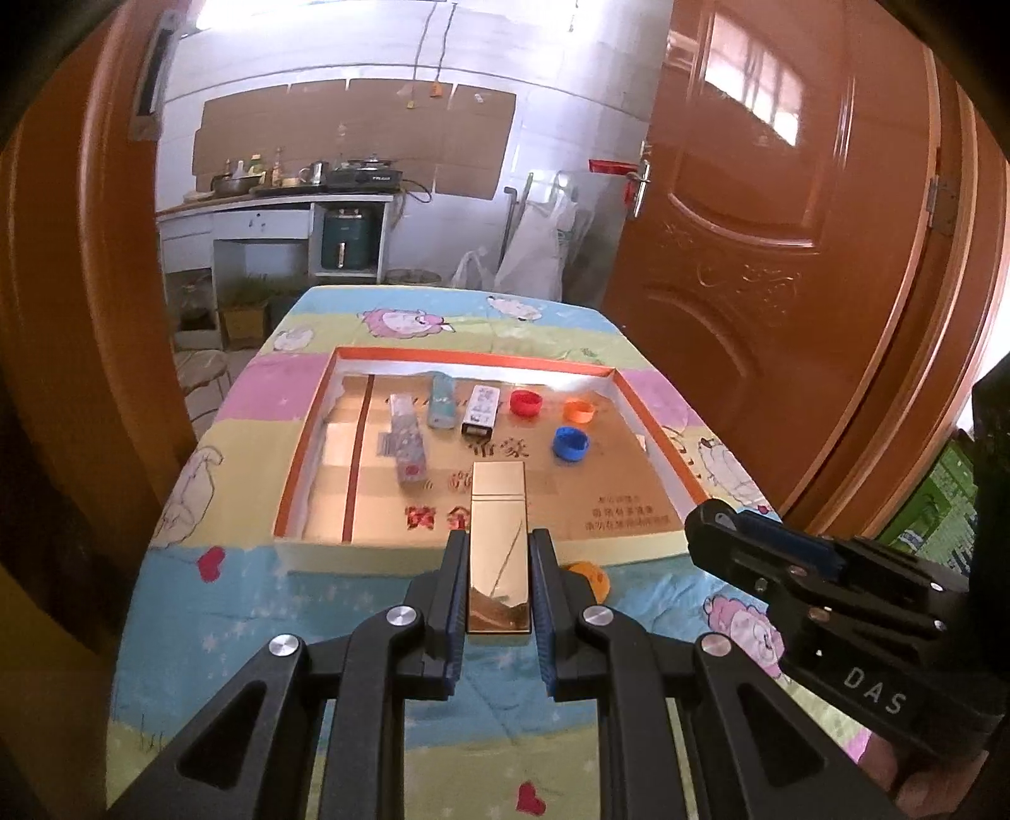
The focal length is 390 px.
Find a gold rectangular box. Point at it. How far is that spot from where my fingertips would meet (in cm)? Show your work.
Where the fingertips would meet: at (501, 542), depth ≈ 13.1 cm
Gold rectangular box: at (499, 553), depth ≈ 11.4 cm
Ahead = object depth - fingertip depth = 11.4 - 13.1 = -1.7 cm
Right of the fingertips ≈ 0.0 cm
Down from the fingertips ≈ -0.1 cm
Distance = √(ahead² + right² + down²) = √((-1.7)² + 0.0² + (-0.1)²) = 1.7 cm
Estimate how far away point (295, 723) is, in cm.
5.0
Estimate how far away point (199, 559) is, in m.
0.178
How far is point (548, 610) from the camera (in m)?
0.082
